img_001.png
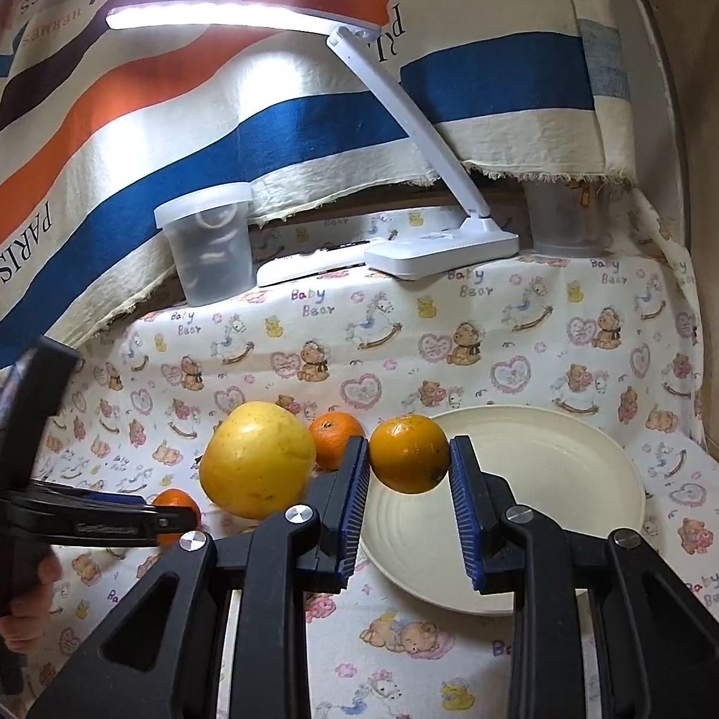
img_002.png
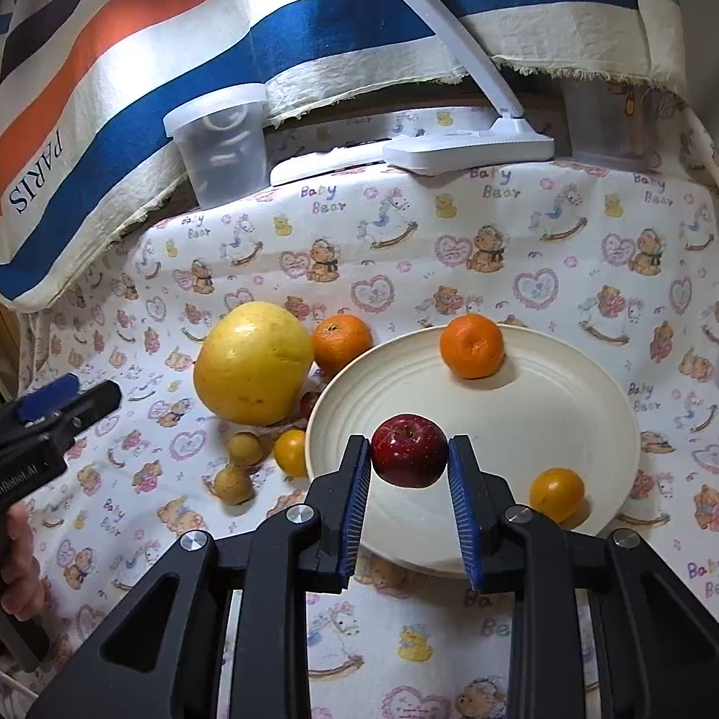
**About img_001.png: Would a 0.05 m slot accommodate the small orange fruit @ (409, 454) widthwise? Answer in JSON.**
{"answer": true}

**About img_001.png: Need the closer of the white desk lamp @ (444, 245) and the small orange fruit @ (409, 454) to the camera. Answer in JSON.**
{"answer": "small orange fruit"}

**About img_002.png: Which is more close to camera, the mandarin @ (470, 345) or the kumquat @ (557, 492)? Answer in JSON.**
{"answer": "kumquat"}

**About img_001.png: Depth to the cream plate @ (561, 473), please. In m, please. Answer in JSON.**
{"answer_m": 0.236}

